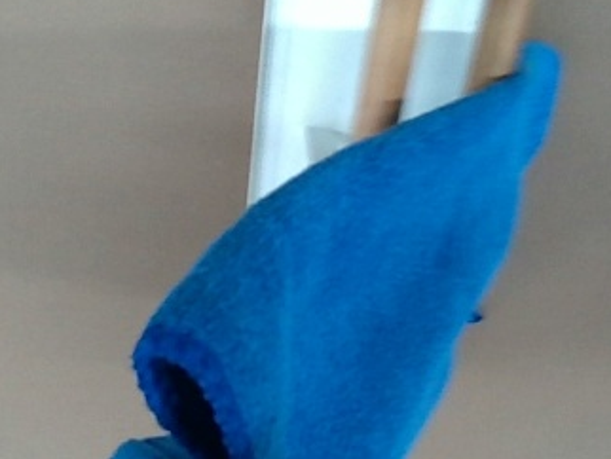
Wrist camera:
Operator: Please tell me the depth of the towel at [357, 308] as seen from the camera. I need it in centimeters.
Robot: 17.2cm
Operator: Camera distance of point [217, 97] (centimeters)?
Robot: 35.8cm
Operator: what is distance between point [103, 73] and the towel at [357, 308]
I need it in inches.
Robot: 9.0in
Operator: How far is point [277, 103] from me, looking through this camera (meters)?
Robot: 0.356m
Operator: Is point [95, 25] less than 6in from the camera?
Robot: No
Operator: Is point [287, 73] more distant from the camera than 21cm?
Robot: Yes
